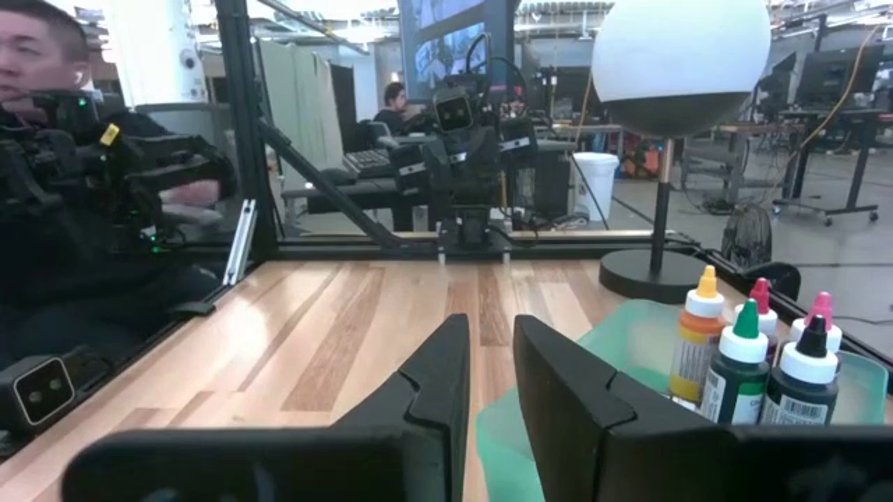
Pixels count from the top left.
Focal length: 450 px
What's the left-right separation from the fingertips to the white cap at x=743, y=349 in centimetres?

right: 18.7

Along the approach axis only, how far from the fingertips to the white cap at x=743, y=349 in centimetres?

16.3

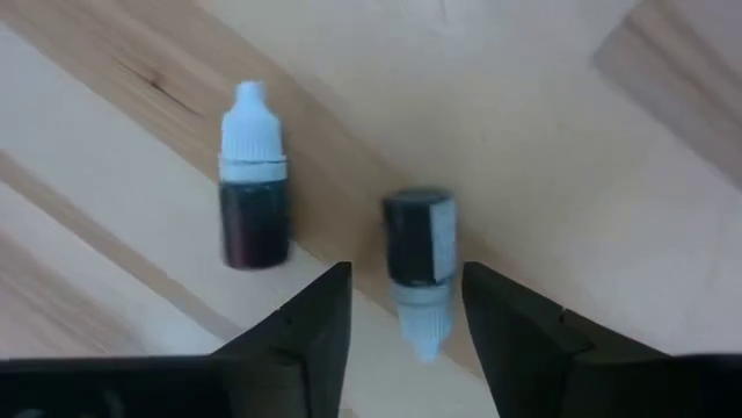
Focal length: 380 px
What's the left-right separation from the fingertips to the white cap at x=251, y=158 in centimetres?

left: 4.1

